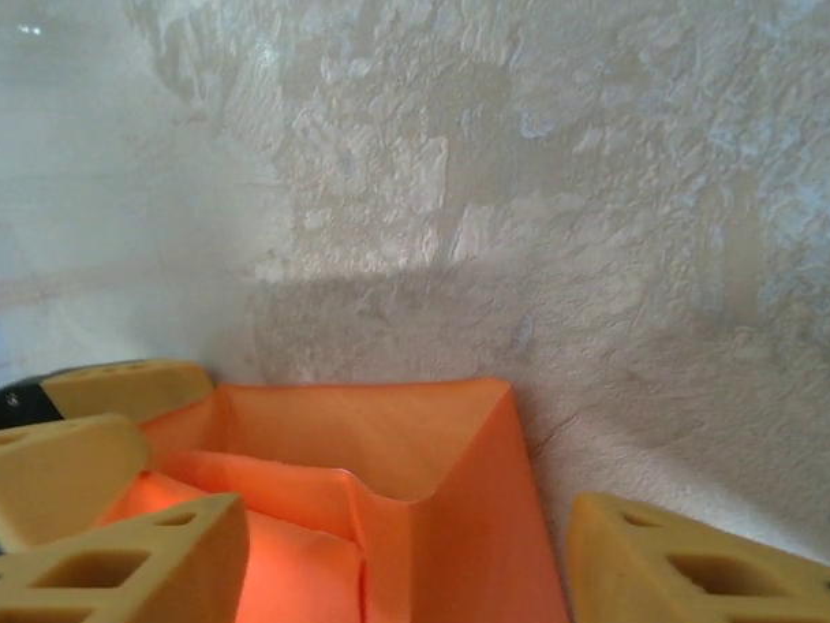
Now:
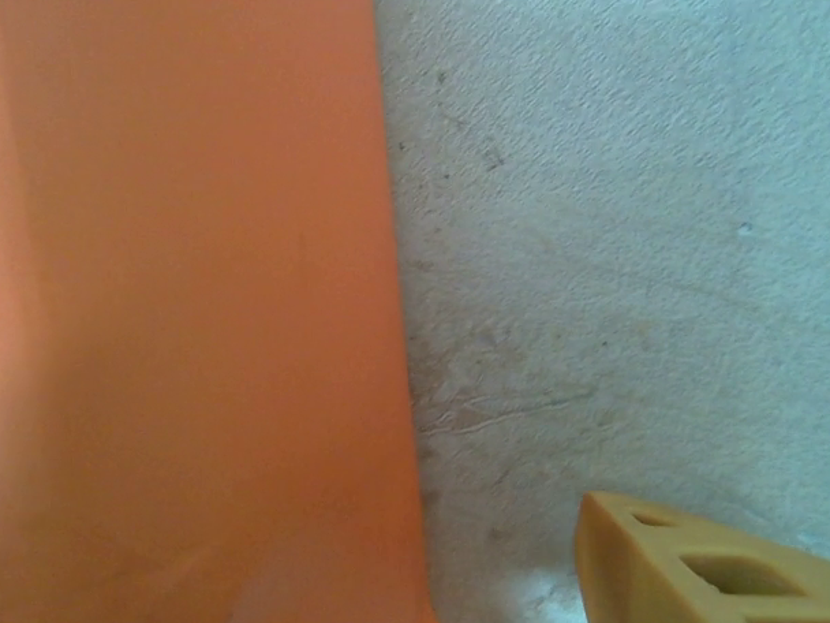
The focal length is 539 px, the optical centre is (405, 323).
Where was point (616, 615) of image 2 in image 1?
on the gripper
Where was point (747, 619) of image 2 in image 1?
on the gripper
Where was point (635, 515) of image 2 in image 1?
on the gripper
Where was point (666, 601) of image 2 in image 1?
on the gripper
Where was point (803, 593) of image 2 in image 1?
on the gripper
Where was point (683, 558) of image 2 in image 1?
on the gripper
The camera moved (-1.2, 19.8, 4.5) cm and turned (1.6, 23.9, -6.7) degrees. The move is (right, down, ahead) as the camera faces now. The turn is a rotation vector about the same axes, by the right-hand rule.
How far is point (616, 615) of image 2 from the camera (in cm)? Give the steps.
In image 1: it moves with the camera, so can't triangulate
Depth by eye: about 7.6 cm
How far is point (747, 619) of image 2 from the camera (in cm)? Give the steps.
In image 1: it moves with the camera, so can't triangulate
Depth by eye: about 5.8 cm
